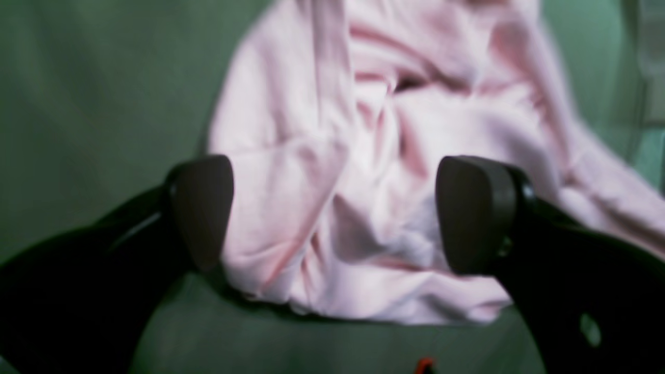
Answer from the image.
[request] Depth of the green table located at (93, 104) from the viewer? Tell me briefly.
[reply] Looks like 5.3 in.
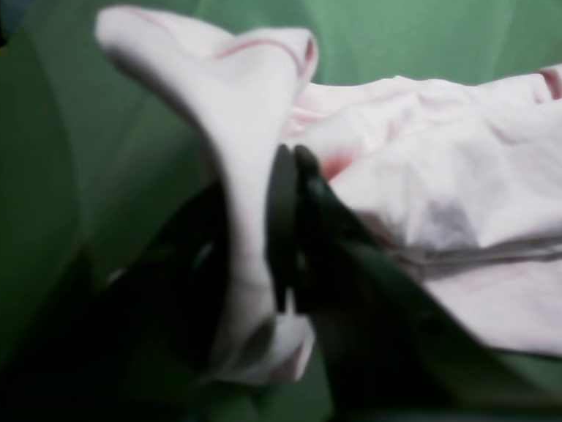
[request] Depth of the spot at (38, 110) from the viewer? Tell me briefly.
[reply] Looks like 10.2 in.
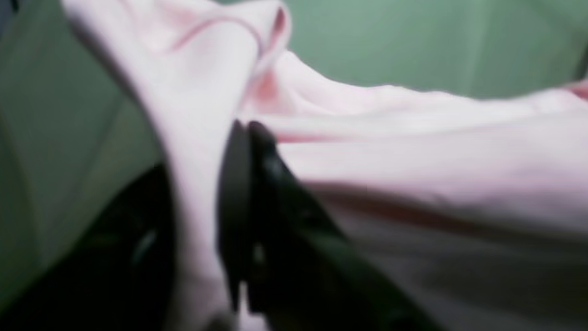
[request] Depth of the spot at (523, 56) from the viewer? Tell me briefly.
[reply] Looks like 15.8 in.
